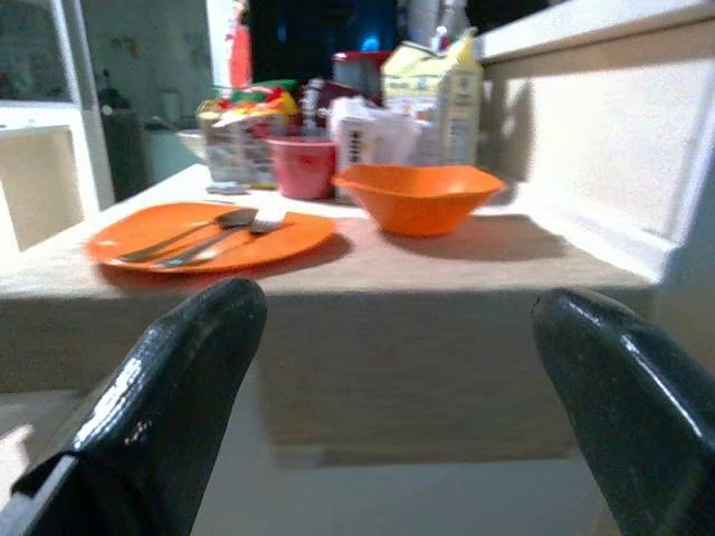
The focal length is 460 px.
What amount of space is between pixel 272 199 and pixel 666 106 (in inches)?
18.31

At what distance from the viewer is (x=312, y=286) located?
0.343 meters

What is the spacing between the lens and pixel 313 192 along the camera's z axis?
63.0 cm

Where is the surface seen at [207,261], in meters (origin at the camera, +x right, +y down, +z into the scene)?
(-0.126, -0.004, 0.371)

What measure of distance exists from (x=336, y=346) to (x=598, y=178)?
315mm

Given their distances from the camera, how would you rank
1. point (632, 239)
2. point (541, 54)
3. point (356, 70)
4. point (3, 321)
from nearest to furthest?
1. point (3, 321)
2. point (632, 239)
3. point (541, 54)
4. point (356, 70)

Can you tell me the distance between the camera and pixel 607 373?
73 mm

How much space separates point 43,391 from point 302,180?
386mm

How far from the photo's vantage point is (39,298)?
0.325 metres

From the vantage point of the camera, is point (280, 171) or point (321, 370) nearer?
point (321, 370)

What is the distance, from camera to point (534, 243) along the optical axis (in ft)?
1.481

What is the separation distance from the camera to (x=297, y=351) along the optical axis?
1.145ft

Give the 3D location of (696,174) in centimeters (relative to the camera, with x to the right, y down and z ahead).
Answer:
(25.0, -6.9, 33.8)

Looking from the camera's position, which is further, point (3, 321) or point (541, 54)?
point (541, 54)

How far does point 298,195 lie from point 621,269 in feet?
1.344

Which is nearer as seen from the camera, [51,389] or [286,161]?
[51,389]

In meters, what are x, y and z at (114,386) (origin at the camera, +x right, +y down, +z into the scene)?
(-0.034, 0.016, 0.062)

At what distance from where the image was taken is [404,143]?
612 mm

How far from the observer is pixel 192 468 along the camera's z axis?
70 millimetres

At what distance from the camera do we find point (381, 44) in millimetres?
843

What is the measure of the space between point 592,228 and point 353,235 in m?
0.238

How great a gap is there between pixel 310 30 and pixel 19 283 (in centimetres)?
68.3

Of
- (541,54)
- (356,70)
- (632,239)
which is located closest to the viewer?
(632,239)
